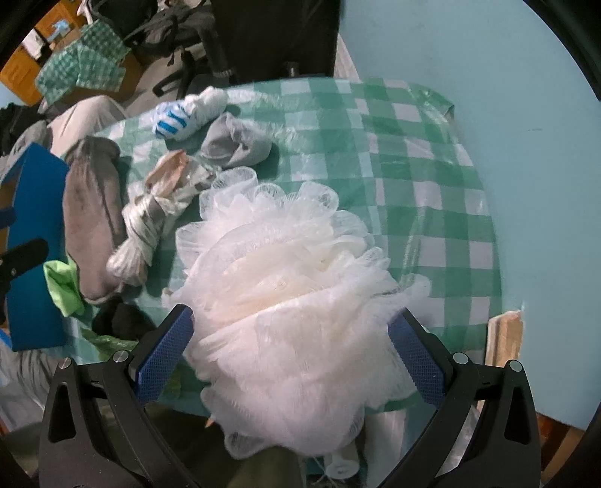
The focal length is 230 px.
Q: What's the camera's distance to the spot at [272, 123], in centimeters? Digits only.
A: 23.2
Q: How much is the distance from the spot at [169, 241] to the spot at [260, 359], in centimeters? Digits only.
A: 17.6
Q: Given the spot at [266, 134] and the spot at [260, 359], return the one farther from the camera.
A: spot at [266, 134]
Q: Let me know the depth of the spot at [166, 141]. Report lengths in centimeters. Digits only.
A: 24.0
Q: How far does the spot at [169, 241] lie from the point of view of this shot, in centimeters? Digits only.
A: 21.5
